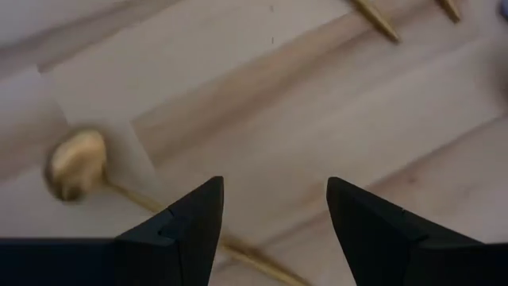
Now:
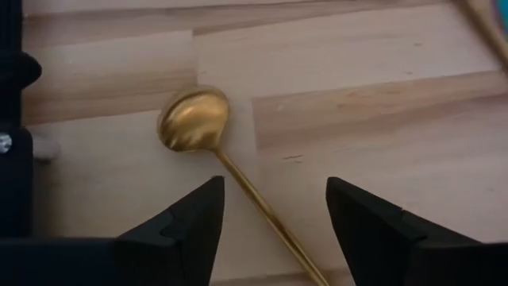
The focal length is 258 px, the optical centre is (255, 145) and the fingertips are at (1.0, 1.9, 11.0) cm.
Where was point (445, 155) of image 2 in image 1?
[327, 108]
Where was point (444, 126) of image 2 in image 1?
[319, 81]
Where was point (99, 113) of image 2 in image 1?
out of view
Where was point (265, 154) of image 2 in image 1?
[162, 169]
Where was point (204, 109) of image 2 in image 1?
[85, 148]
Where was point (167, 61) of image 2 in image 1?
[25, 109]
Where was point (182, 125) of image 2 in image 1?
[67, 171]
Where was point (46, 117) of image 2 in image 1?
out of view
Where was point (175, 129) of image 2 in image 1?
[62, 179]
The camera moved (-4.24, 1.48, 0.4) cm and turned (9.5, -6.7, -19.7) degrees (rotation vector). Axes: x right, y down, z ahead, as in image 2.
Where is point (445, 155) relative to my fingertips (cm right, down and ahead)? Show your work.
Match in image 1: (327, 108)
Lens distortion: small
Without the rotation = (327, 108) rotated by (-9.5, 6.7, 19.7) degrees = (361, 182)
Parallax in x = 361 - 445 = -84 px
Pixels from centre = 361 - 255 = 106 px
Depth = (focal length * move right - pixels from centre * move ahead) / parallax = (258 * (-4.24) - 106 * 0.4) / (-84) = (-1093.92 - 42.4) / (-84) = -1136.32 / (-84) = 13.5 cm
Right of the camera ≈ 10.1 cm
Down from the camera ≈ 0.5 cm
Offset = (right, down, depth) - fingertips = (10.1, 0.5, 13.5) - (1.0, 1.9, 11.0) = (9.1, -1.4, 2.5) cm
Between the fingers? no
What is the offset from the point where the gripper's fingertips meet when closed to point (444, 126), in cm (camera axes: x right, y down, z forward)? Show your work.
Match in image 1: (319, 81)
Lens distortion: small
Without the rotation = (319, 81) rotated by (-9.5, 6.7, 19.7) degrees = (361, 153)
Parallax in x = 361 - 444 = -83 px
Pixels from centre = 361 - 255 = 106 px
Depth = (focal length * move right - pixels from centre * move ahead) / parallax = (258 * (-4.24) - 106 * 0.4) / (-83) = (-1093.92 - 42.4) / (-83) = -1136.32 / (-83) = 13.7 cm
Right of the camera = (x - centre x) * depth / focal length = (444 - 255) * 13.7 / 258 = 10.0 cm
Down from the camera = (y - centre y) * depth / focal length = (126 - 145) * 13.7 / 258 = -1.0 cm
Offset = (right, down, depth) - fingertips = (10.0, -1.0, 13.7) - (1.0, 1.9, 11.0) = (9.0, -2.9, 2.7) cm
Between the fingers? no
